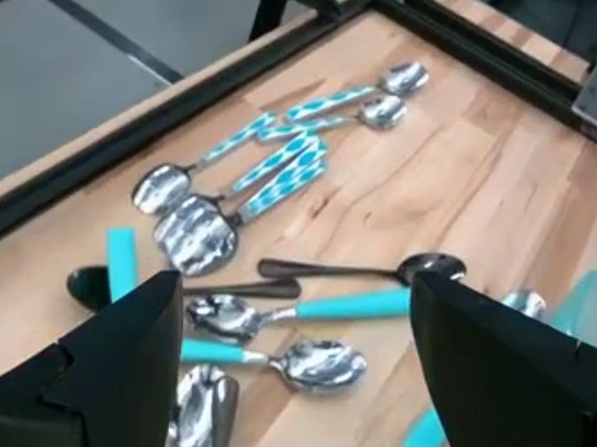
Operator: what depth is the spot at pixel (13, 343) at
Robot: 35.2 cm.
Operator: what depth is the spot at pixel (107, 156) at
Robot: 45.4 cm.
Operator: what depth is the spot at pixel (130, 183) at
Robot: 45.9 cm.
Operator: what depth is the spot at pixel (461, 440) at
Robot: 9.2 cm.
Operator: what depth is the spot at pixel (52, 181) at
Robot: 42.1 cm.
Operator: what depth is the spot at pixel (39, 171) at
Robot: 42.3 cm.
